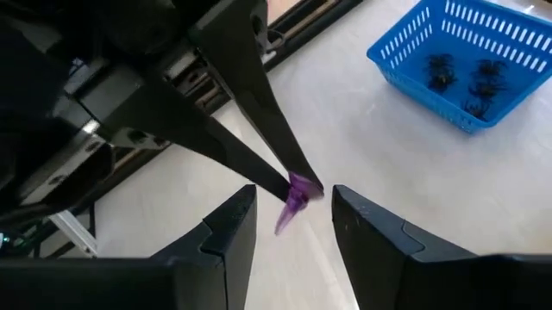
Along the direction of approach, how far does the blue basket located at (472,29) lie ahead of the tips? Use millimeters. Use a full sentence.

The along-axis distance from the fingertips to the blue basket located at (472,29) works out to 249 millimeters.

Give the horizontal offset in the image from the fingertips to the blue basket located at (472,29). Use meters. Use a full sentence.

To line the gripper up with the blue basket located at (472,29), it needs to move 0.212 meters right.

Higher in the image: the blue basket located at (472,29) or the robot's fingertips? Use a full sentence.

In the image, the blue basket located at (472,29) appears higher than the robot's fingertips.

